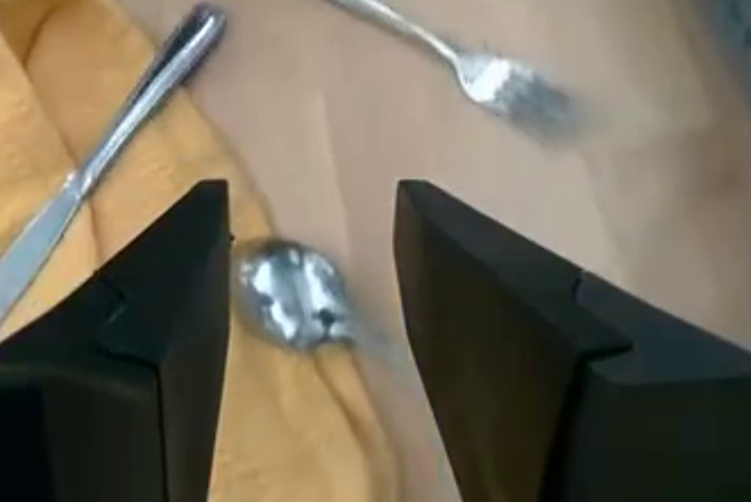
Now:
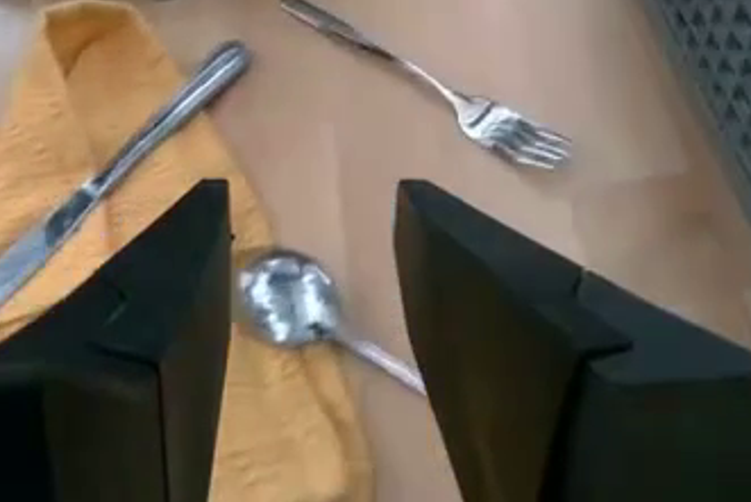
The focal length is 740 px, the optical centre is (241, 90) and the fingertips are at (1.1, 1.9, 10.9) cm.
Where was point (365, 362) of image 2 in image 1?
[372, 355]
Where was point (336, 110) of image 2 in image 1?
[324, 76]
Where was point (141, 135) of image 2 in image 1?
[117, 123]
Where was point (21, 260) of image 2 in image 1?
[8, 277]
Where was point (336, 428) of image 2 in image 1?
[354, 427]
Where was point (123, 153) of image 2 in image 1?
[101, 146]
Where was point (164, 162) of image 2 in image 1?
[146, 153]
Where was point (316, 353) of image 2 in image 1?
[325, 349]
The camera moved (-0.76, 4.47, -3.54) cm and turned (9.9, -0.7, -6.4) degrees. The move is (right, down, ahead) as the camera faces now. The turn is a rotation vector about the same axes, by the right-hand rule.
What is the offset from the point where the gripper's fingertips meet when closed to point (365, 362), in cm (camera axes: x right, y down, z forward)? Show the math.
Same point in image 1: (372, 355)
Lens distortion: small
Corrected for the turn = (372, 355) rotated by (-9.9, 0.7, 6.4) degrees = (352, 526)
Shift in y = 526 - 362 = 164 px
Pixels from centre = 526 - 90 = 436 px
Depth = (focal length * move down - pixels from centre * move ahead) / shift = (740 * 4.47 - 436 * (-3.54)) / 164 = (3307.8 - (-1543.44)) / 164 = 4851.24 / 164 = 29.6 cm
Right of the camera = (x - centre x) * depth / focal length = (365 - 241) * 29.6 / 740 = 5.0 cm
Down from the camera = (y - centre y) * depth / focal length = (362 - 90) * 29.6 / 740 = 10.9 cm
Offset = (right, down, depth) - fingertips = (5.0, 10.9, 29.6) - (1.1, 1.9, 10.9) = (3.9, 9.0, 18.7) cm
Between the fingers? no
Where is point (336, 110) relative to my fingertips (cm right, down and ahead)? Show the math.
Same point in image 1: (324, 76)
Lens distortion: small
Corrected for the turn = (324, 76) rotated by (-9.9, 0.7, 6.4) degrees = (328, 215)
Shift in y = 215 - 110 = 105 px
Pixels from centre = 215 - 90 = 125 px
Depth = (focal length * move down - pixels from centre * move ahead) / shift = (740 * 4.47 - 125 * (-3.54)) / 105 = (3307.8 - (-442.5)) / 105 = 3750.3 / 105 = 35.7 cm
Right of the camera = (x - centre x) * depth / focal length = (336 - 241) * 35.7 / 740 = 4.6 cm
Down from the camera = (y - centre y) * depth / focal length = (110 - 90) * 35.7 / 740 = 1.0 cm
Offset = (right, down, depth) - fingertips = (4.6, 1.0, 35.7) - (1.1, 1.9, 10.9) = (3.5, -0.9, 24.8) cm
Between the fingers? no
